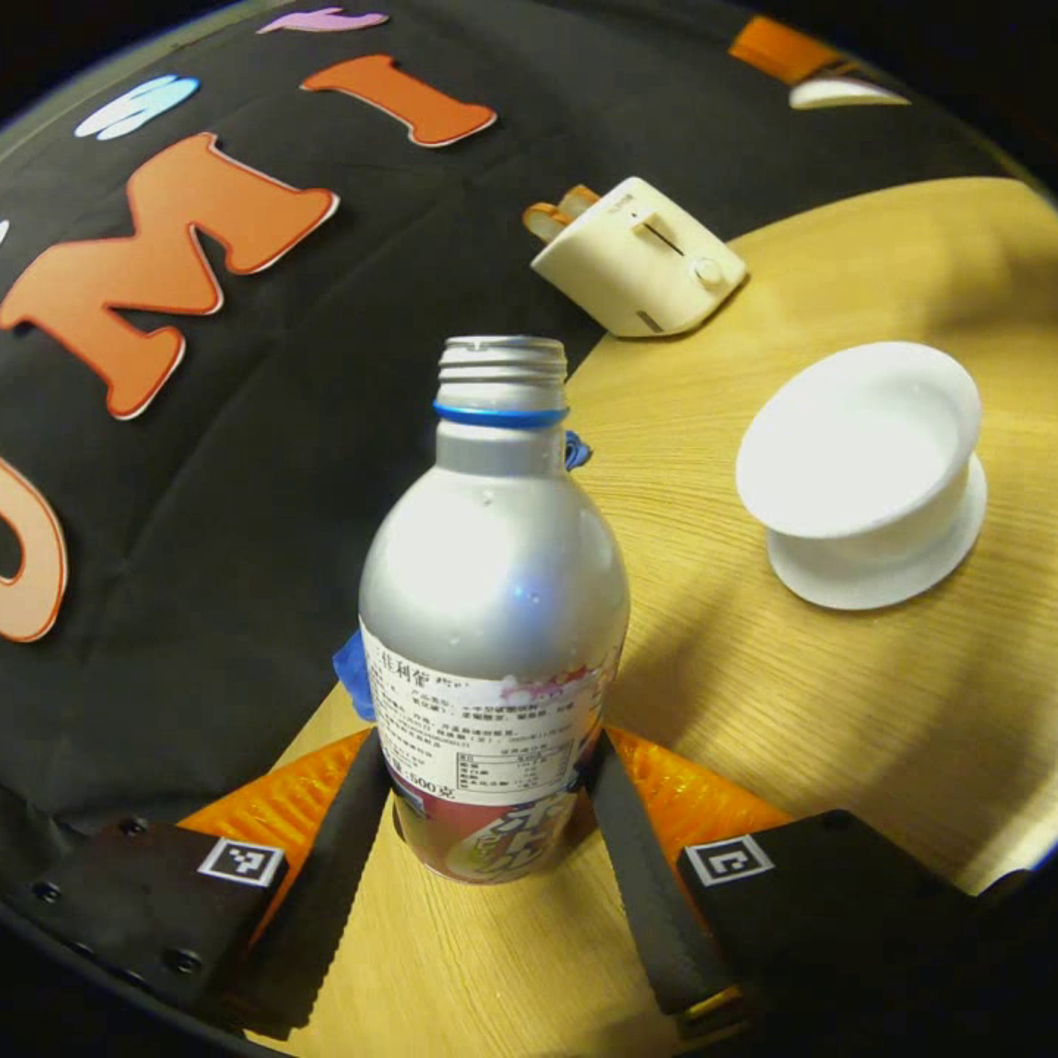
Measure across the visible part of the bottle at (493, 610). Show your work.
Real size ≈ 5.2 cm
Endpoints: (359, 610), (628, 610)
Apparent size = 628 - 359 = 269 px
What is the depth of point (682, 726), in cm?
14.5
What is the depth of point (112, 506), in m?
0.385
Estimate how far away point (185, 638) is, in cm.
45.0
